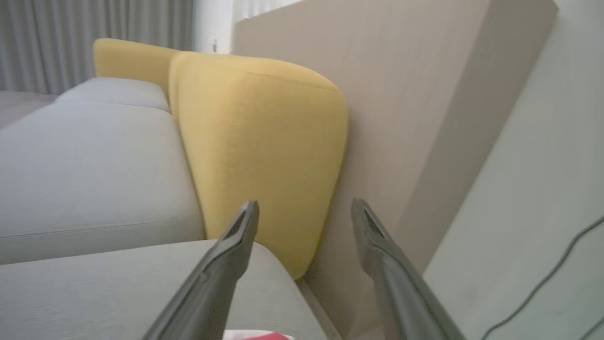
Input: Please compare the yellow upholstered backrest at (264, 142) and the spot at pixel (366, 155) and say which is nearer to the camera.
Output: The yellow upholstered backrest at (264, 142)
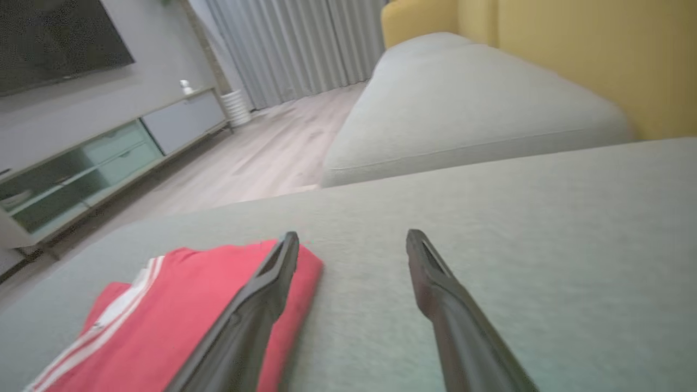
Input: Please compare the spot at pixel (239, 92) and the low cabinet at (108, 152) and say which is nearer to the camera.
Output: The low cabinet at (108, 152)
